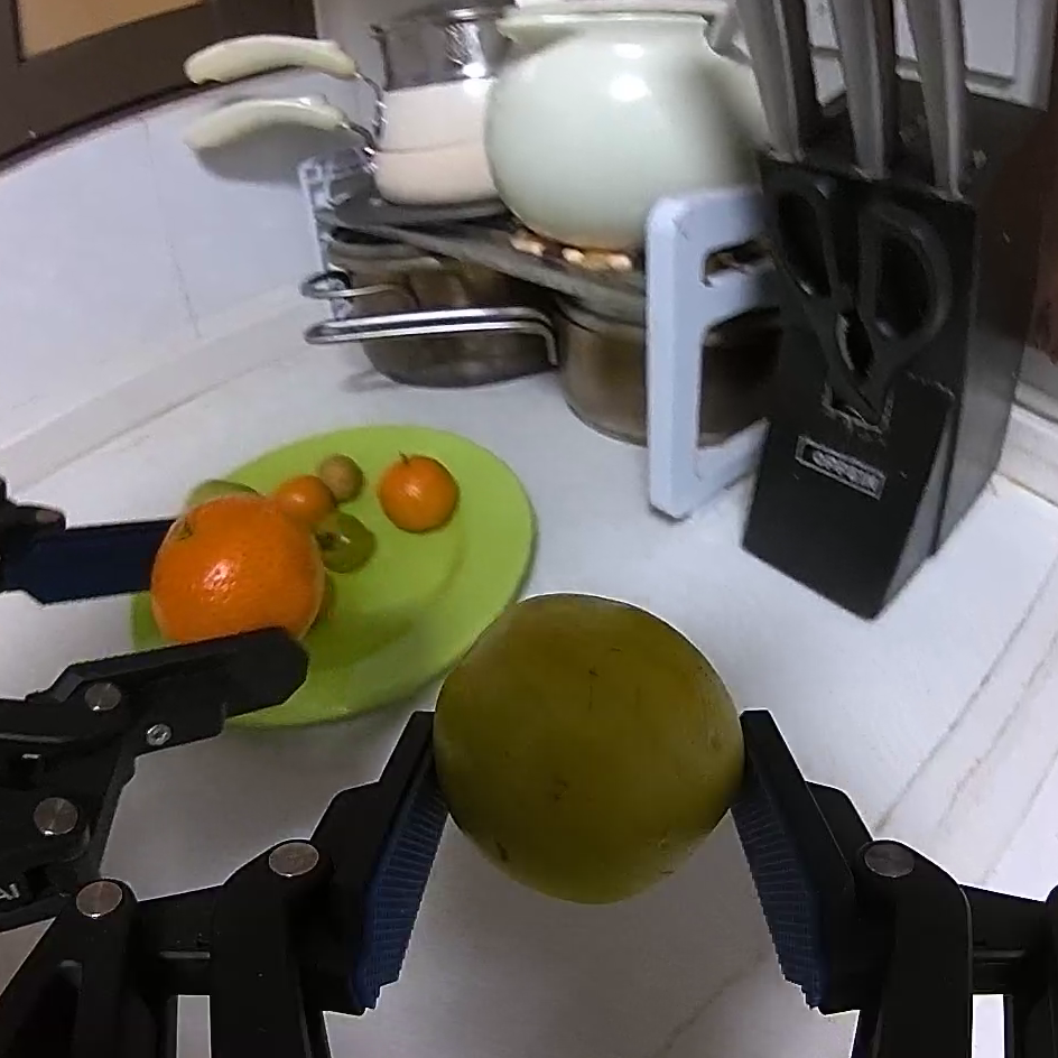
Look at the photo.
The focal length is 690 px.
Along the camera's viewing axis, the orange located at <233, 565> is 12.7 cm out.
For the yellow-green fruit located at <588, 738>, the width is 4.4 cm.
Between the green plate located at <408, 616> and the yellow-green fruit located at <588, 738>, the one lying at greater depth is the green plate.
